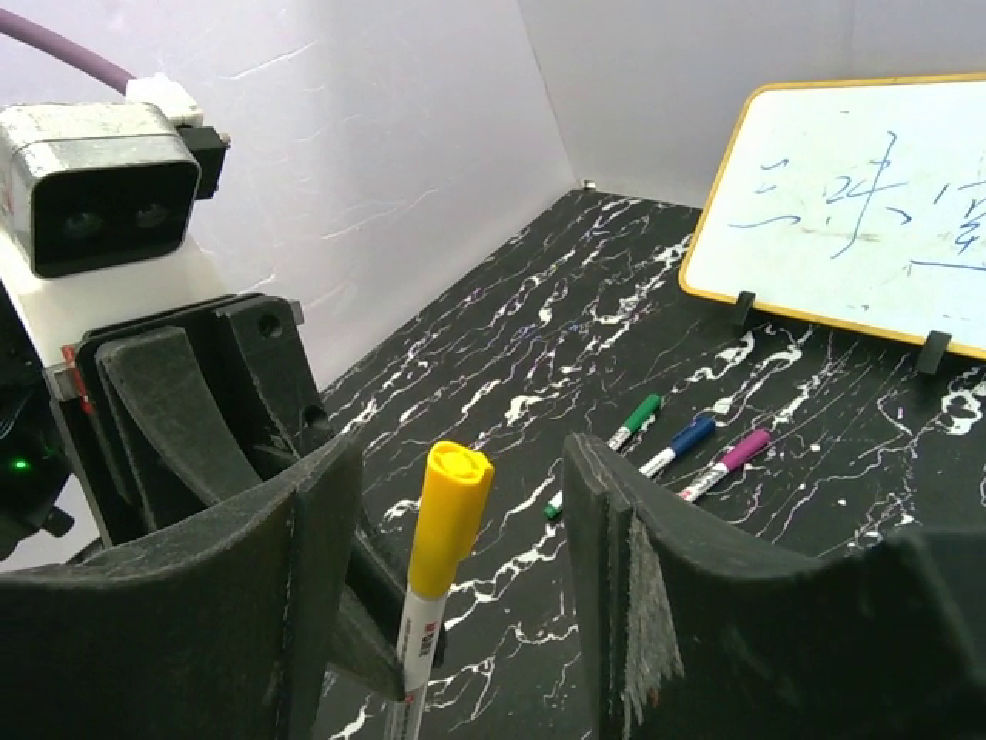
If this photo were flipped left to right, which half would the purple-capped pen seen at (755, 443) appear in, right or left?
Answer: left
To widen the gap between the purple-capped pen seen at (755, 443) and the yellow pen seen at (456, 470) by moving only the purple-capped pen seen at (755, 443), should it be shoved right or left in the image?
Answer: right
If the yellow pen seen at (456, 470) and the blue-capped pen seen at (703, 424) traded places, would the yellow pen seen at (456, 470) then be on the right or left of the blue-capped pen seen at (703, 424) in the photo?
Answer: right
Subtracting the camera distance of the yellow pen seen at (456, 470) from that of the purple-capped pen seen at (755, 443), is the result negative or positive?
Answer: positive
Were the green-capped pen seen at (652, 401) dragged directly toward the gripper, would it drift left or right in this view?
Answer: left
